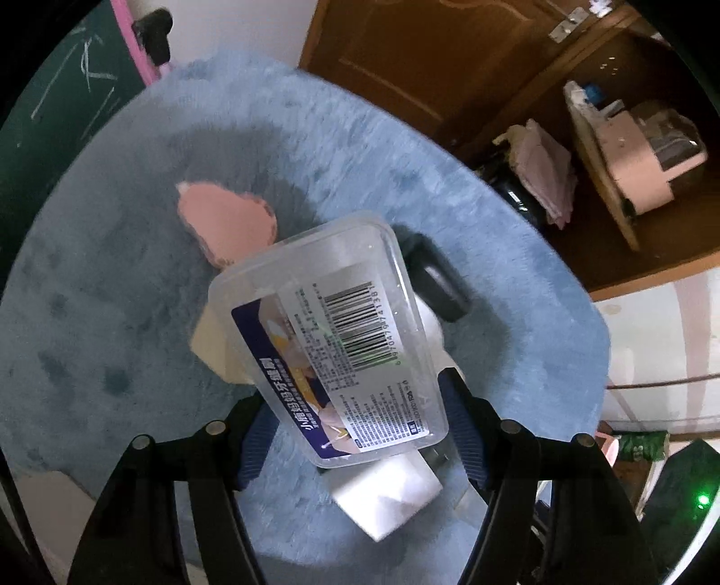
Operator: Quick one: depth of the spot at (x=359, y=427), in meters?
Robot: 0.095 m
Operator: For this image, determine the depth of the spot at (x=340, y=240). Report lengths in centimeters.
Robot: 7.2 cm
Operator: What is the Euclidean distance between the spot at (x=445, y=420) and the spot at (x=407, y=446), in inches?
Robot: 0.7 in
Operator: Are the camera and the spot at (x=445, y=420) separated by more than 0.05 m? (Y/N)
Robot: Y
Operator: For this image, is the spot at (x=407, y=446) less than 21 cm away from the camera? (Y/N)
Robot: Y
